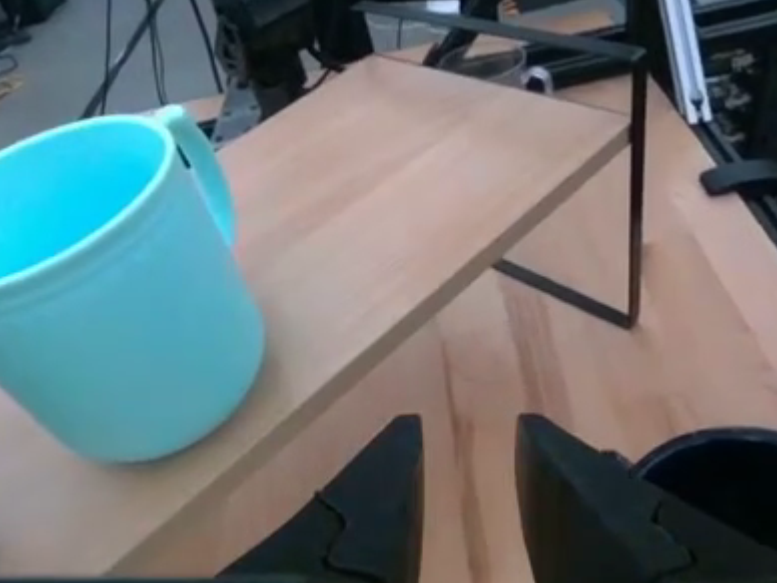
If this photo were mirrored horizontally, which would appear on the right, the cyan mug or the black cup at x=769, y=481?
the cyan mug
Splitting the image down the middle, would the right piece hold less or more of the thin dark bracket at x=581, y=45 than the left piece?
more
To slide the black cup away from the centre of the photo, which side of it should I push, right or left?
left
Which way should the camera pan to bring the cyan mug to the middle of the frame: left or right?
left
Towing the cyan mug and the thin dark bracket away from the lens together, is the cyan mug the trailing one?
yes
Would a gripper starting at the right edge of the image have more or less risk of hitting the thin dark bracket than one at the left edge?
more
